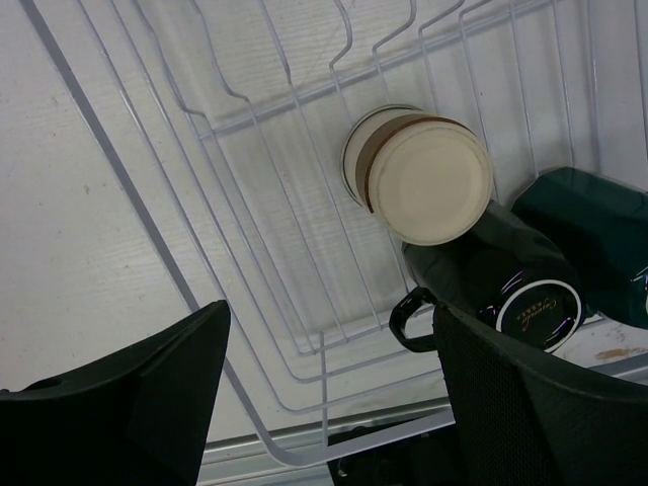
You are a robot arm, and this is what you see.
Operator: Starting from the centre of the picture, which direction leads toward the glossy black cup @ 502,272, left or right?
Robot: Right.
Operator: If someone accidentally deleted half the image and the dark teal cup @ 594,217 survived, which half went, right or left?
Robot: Left.
